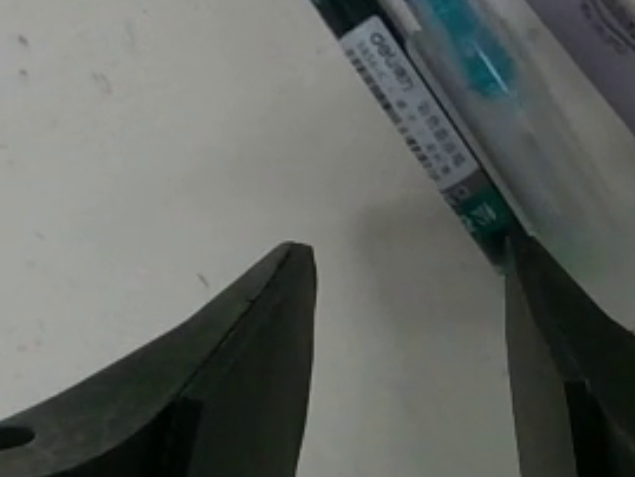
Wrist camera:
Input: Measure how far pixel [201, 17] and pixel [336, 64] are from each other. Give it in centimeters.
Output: ~2.7 cm
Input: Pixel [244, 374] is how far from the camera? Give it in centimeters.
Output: It's about 10.1 cm away.
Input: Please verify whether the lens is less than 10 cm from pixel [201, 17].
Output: No
